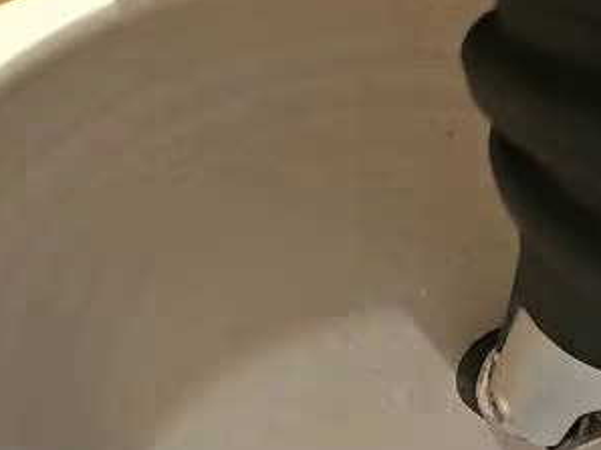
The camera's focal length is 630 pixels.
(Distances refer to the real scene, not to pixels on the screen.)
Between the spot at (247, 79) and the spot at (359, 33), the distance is 1 inch.
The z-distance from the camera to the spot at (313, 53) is 5 inches.
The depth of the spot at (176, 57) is 5 inches.
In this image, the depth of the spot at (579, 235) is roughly 3 inches.
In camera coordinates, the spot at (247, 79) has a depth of 5 inches.
